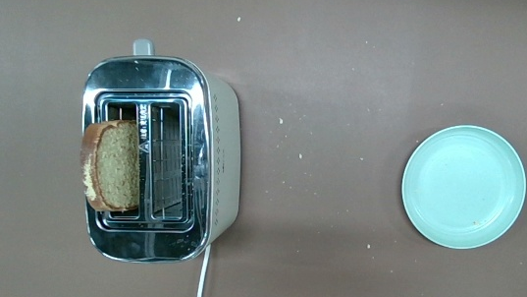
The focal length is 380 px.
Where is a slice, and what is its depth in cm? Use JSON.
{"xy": [110, 149], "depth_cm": 42.3}
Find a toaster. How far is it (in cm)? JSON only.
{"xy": [184, 110], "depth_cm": 44.3}
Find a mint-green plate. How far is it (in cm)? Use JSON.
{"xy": [463, 184], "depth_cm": 62.2}
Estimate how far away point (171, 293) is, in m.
0.65
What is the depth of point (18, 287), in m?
0.65
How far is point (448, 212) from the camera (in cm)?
62.5
